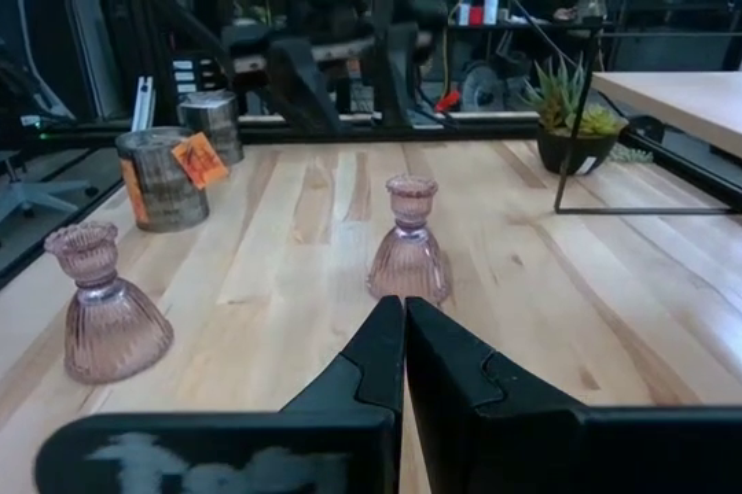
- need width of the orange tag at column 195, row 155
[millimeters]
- My estimate is 33 millimeters.
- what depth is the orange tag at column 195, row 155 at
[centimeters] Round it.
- Its depth is about 44 centimeters.
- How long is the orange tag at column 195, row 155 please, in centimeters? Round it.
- I'd say 5 centimeters.
